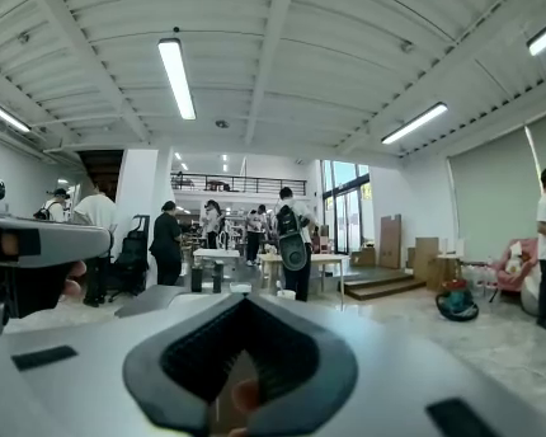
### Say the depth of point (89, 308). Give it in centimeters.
About 166.6 centimeters.

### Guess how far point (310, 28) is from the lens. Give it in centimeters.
About 119.0 centimeters from the camera.

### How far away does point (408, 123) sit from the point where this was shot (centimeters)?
It's 208.2 centimeters away.

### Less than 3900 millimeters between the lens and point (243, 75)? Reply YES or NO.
YES

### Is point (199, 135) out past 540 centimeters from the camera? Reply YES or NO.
NO

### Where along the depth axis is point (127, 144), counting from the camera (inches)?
It's about 102.6 inches away.

